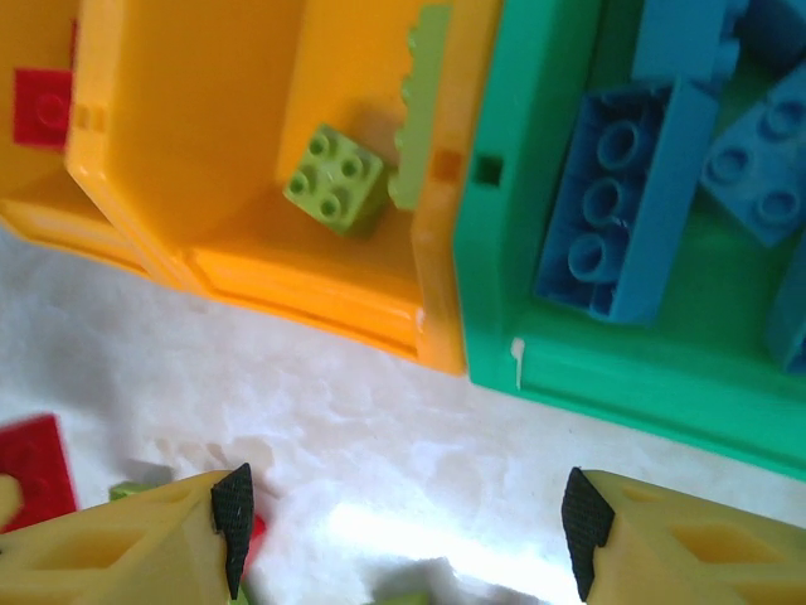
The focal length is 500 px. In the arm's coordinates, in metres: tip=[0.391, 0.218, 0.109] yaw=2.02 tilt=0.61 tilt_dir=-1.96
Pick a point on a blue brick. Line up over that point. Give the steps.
Blue brick: pixel (639, 145)
Where the gripper would land: (516, 401)
Error right in the image ~ 0.041 m
Error up in the image ~ 0.078 m
Image right, in the arm's axes = (cos(yaw), sin(yaw)) = (cos(2.02), sin(2.02)) = (-0.434, 0.901)
Image up, in the arm's axes = (-sin(yaw), cos(yaw)) = (-0.901, -0.434)
Move = error right * image right + error up * image up = 0.041 * (-0.434, 0.901) + 0.078 * (-0.901, -0.434) = (-0.088, 0.003) m
Goal = tip + move = (0.391, 0.218) + (-0.088, 0.003) = (0.303, 0.221) m
Length of the move = sqrt((-0.088)**2 + 0.003**2) = 0.088 m
Lined up to begin with (within 0.02 m)? 0.088 >= 0.02, so no
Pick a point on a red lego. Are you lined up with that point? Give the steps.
Red lego: pixel (43, 91)
Where the gripper would land: (516, 401)
Error right in the image ~ -0.187 m
Error up in the image ~ 0.127 m
Image right, in the arm's axes = (cos(yaw), sin(yaw)) = (cos(2.02), sin(2.02)) = (-0.434, 0.901)
Image up, in the arm's axes = (-sin(yaw), cos(yaw)) = (-0.901, -0.434)
Move = error right * image right + error up * image up = -0.187 * (-0.434, 0.901) + 0.127 * (-0.901, -0.434) = (-0.033, -0.224) m
Goal = tip + move = (0.391, 0.218) + (-0.033, -0.224) = (0.358, -0.006) m
Length of the move = sqrt((-0.033)**2 + (-0.224)**2) = 0.226 m
Lined up (within 0.02 m)? 0.226 >= 0.02, so no
